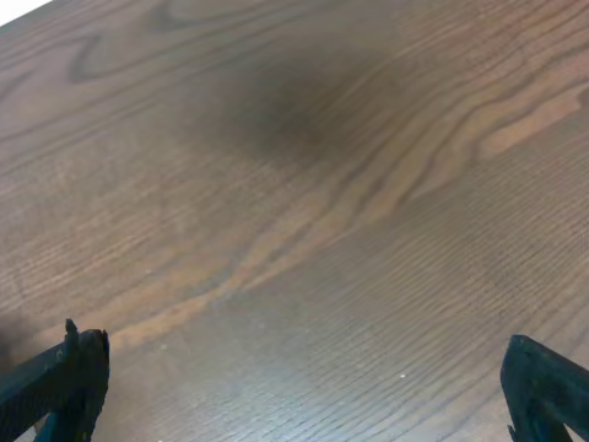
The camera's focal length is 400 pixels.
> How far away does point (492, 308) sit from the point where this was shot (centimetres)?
30.2 centimetres
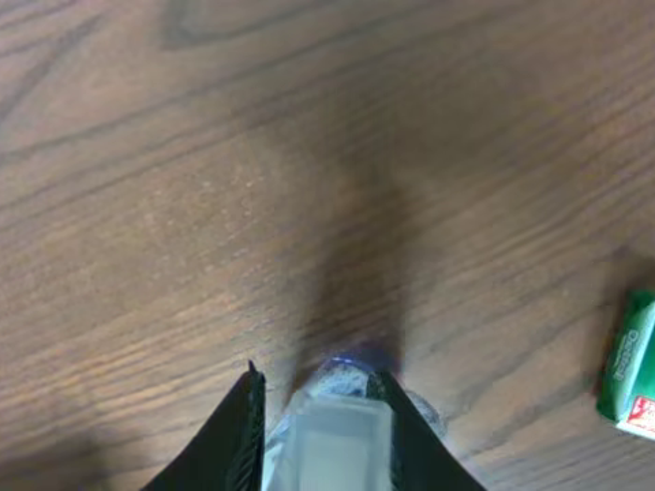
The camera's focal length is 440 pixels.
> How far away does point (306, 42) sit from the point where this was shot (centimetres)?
22.0 centimetres
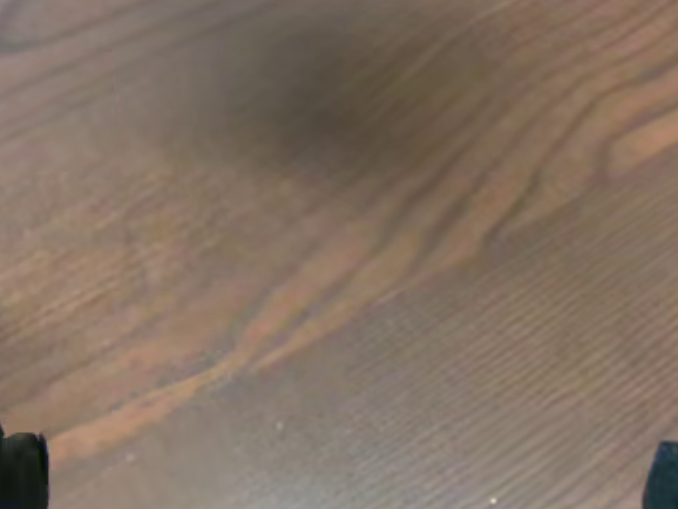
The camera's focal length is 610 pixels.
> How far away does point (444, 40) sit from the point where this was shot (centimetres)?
35.5 centimetres
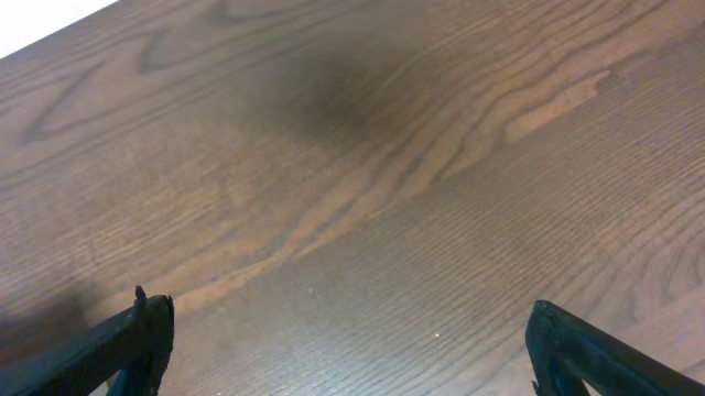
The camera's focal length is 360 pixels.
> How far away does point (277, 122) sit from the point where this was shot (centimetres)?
35.0 centimetres
